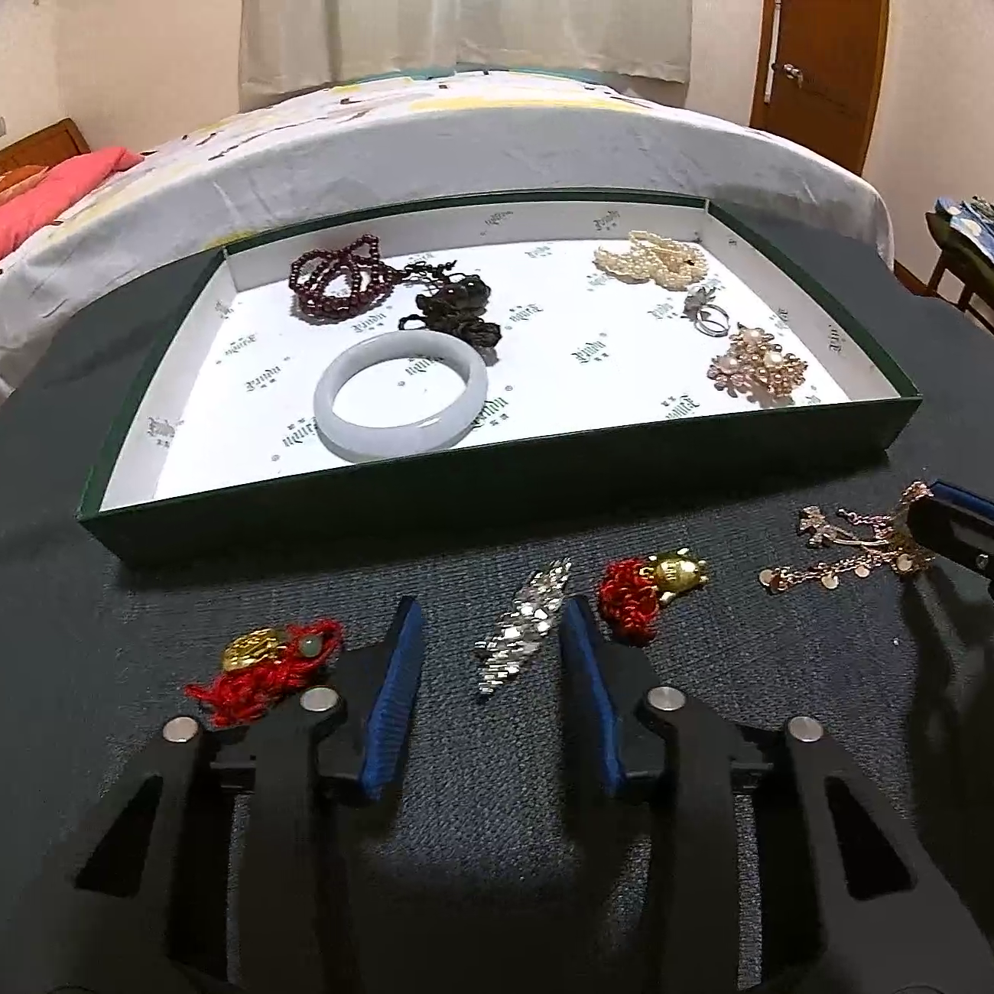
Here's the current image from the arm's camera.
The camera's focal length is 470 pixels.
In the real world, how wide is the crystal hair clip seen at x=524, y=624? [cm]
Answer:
Something like 1.4 centimeters.
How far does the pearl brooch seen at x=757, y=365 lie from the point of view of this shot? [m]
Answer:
0.175 meters, roughly.
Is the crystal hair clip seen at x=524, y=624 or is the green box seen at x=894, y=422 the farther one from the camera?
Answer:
The green box is further away.
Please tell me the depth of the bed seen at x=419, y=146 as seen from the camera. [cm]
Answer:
Approximately 35.5 centimeters.
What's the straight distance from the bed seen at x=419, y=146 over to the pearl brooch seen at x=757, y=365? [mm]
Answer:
About 377 millimeters apart.
